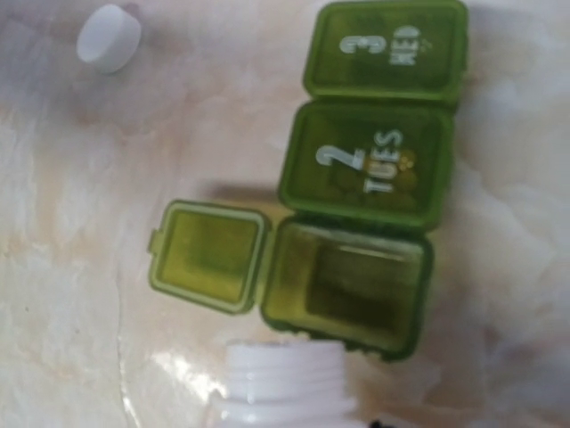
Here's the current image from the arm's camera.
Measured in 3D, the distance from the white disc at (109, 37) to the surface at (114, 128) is 0.039 m.
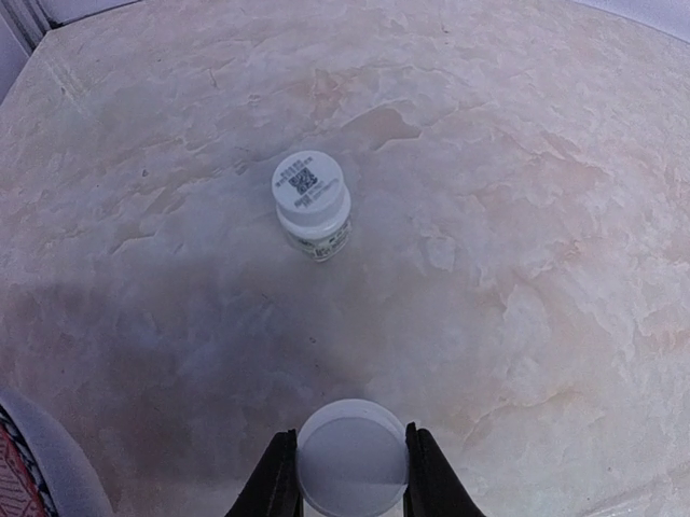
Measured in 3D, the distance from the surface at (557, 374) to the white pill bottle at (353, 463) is 0.118 m.
